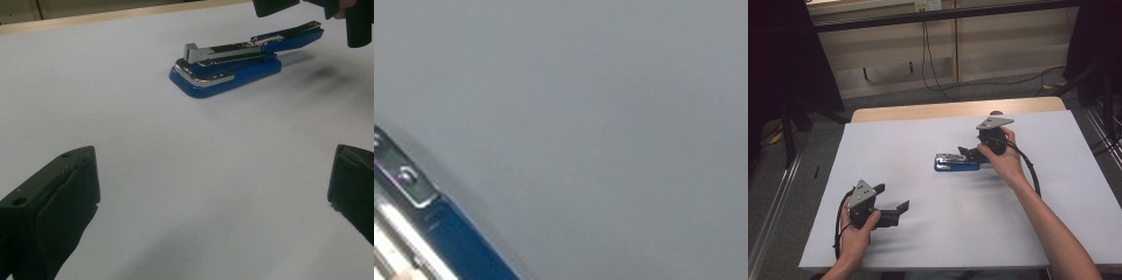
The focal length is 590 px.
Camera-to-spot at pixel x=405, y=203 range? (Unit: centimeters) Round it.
16
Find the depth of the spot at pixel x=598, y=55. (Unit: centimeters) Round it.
23
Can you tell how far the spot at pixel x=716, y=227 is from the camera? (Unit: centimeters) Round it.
18
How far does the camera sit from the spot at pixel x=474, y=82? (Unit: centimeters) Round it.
22
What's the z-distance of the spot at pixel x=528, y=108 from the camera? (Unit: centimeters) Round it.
21
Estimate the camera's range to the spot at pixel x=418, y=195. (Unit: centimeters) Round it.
16
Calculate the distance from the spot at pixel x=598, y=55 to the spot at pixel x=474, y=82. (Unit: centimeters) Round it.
5
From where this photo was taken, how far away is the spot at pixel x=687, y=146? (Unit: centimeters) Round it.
20
